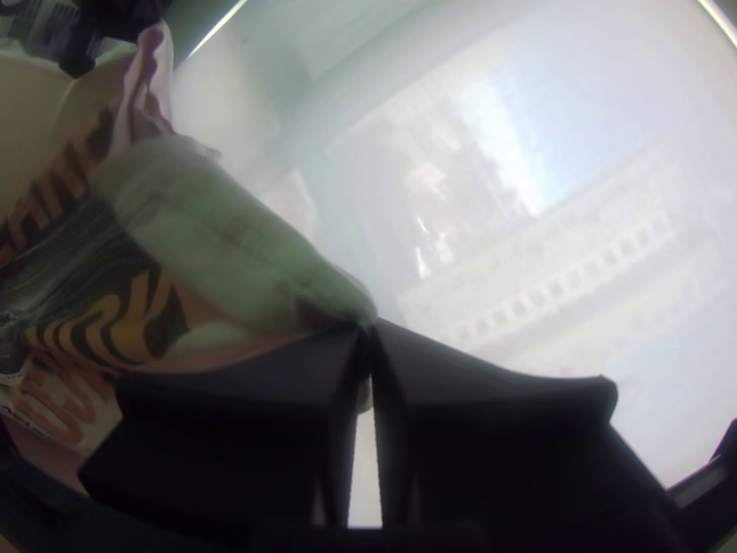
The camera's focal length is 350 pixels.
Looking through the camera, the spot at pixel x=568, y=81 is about 53.6 centimeters away.
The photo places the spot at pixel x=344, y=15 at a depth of 71.0 centimeters.
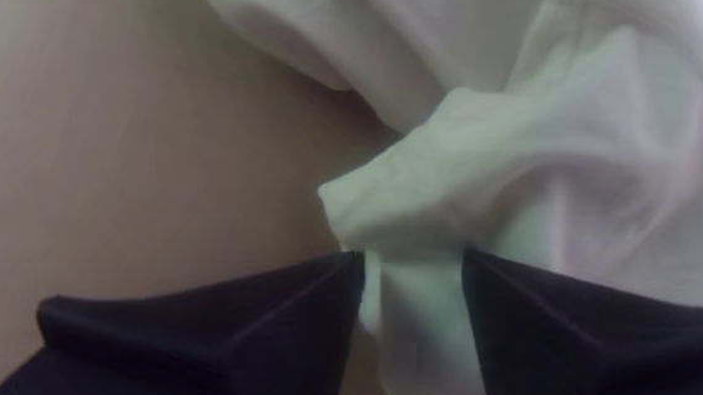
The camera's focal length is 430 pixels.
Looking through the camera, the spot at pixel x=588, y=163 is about 8.1 centimeters away.
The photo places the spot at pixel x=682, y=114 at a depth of 7.8 centimeters.
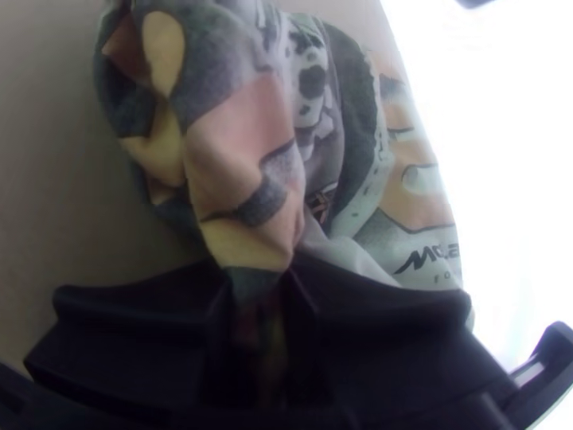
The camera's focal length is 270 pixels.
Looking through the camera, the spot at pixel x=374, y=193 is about 10.5 centimeters away.
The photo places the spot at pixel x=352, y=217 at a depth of 10.5 centimeters.
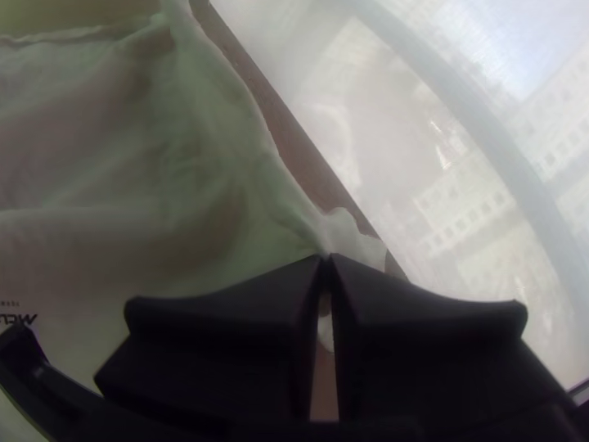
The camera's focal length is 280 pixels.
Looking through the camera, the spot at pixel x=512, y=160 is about 38.4 centimeters away.
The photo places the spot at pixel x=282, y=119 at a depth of 38.3 centimeters.
